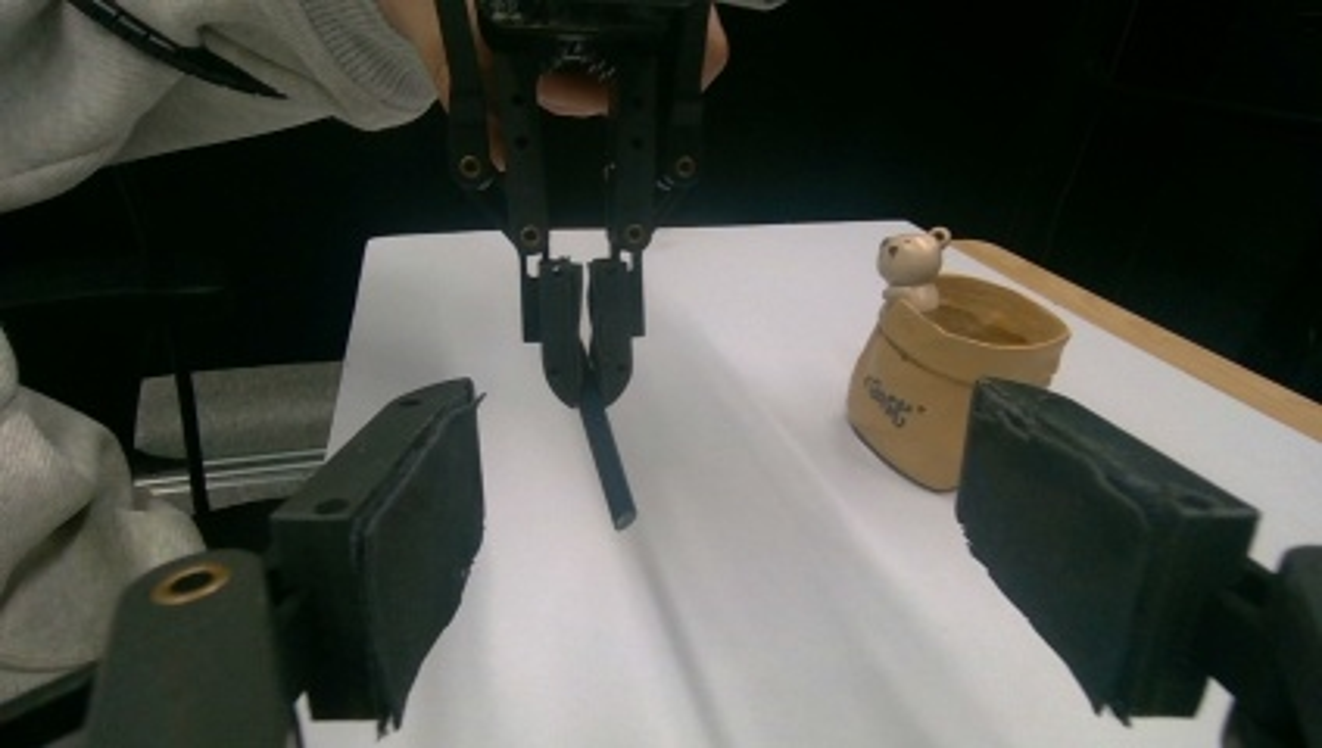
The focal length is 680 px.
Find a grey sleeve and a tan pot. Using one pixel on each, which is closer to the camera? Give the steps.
Grey sleeve: pixel (98, 104), depth ≈ 26.5 cm
Tan pot: pixel (993, 322), depth ≈ 32.3 cm
Compare the depths: 26.5 < 32.3
Closer to the camera: grey sleeve
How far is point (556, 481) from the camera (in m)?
0.294
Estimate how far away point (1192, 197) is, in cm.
123.3
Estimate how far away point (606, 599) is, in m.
0.241
